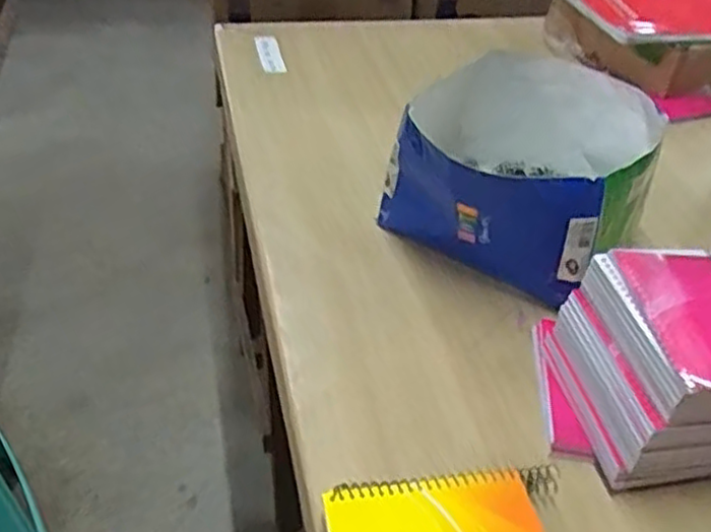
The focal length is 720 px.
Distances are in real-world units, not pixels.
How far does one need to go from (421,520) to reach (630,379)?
0.177 metres

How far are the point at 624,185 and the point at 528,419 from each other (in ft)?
0.694

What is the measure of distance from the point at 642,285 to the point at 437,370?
16.8cm

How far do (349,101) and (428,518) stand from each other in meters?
0.764

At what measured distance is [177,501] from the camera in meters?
1.497

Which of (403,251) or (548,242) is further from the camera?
(403,251)

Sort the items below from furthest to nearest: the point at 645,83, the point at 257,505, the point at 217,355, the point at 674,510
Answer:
1. the point at 217,355
2. the point at 257,505
3. the point at 645,83
4. the point at 674,510

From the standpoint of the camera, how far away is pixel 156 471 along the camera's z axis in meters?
1.544

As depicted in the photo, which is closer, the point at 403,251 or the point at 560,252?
the point at 560,252

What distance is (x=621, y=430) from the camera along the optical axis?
0.488 m

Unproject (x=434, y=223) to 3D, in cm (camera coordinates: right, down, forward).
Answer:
(7.3, -3.9, 66.5)

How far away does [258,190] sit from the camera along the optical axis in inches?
31.46

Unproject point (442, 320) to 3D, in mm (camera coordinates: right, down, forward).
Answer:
(77, 48, 635)

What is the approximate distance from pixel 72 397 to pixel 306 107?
3.641 ft

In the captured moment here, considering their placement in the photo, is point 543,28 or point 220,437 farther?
point 220,437

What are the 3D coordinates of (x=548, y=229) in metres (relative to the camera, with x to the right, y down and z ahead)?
(0.159, -0.030, 0.586)

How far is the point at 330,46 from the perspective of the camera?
1137 mm

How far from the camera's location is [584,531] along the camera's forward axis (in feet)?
1.531

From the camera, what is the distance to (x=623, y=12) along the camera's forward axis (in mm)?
1094

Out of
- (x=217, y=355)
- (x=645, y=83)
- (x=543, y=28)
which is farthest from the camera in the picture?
(x=217, y=355)

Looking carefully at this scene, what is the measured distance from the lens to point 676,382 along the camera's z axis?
0.451 meters

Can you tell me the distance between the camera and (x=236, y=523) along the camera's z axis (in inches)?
56.28

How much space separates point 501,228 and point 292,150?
425 mm
